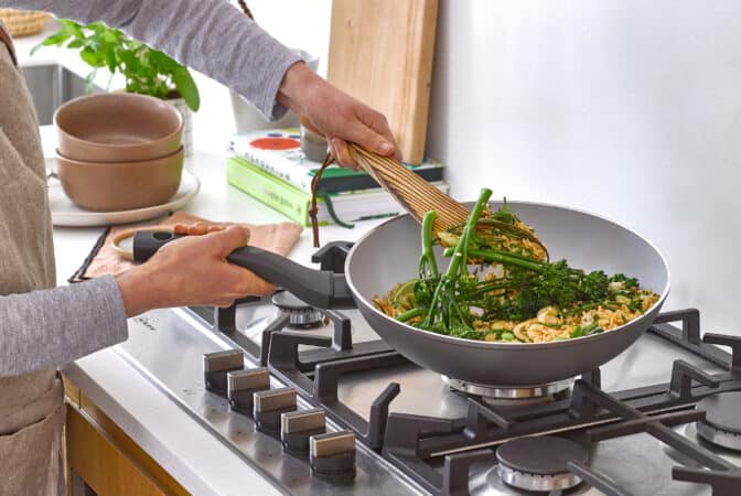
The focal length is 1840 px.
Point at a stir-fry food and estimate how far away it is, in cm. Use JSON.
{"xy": [508, 287], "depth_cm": 173.9}
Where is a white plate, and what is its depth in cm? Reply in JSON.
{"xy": [115, 217], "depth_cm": 221.3}
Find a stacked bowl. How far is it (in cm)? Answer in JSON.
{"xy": [119, 151], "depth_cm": 219.8}
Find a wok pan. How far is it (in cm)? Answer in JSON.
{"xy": [457, 352], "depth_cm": 164.4}
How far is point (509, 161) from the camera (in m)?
2.156
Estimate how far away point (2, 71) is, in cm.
175.8
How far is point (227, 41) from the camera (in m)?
1.916
